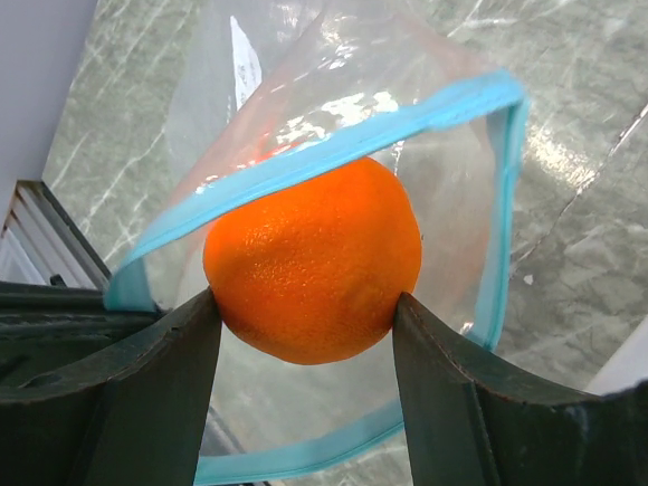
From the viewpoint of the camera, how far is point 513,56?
0.249 m

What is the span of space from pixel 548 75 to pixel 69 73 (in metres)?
0.526

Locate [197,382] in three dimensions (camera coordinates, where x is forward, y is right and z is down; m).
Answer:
(0.118, -0.034, 0.038)

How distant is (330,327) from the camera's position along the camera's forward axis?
0.128 meters

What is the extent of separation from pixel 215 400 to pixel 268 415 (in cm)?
6.2

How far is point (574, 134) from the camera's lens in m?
0.233

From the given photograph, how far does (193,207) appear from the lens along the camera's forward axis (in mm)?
106

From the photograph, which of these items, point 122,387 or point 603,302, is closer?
point 122,387

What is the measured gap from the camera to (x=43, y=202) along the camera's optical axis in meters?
0.549

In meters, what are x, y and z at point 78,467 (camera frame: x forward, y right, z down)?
(0.063, -0.036, 0.033)

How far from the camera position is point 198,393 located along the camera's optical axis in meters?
0.119

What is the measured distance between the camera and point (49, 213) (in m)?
0.539

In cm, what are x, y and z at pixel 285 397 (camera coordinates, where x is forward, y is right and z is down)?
(34.1, -3.0, 12.0)

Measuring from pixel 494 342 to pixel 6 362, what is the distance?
22.8 centimetres

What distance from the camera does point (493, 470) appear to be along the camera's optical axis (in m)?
0.061

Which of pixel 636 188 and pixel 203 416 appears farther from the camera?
pixel 636 188

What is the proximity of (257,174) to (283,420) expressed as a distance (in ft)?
0.939

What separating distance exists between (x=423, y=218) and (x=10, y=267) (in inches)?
23.00

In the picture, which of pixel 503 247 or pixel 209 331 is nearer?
pixel 209 331

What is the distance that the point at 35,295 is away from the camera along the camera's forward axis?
0.376 feet

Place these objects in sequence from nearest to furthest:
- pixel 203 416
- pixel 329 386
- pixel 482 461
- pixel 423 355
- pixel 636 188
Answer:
1. pixel 482 461
2. pixel 423 355
3. pixel 203 416
4. pixel 636 188
5. pixel 329 386

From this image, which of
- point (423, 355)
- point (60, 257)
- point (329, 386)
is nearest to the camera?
point (423, 355)

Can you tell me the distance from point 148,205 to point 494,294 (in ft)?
1.088
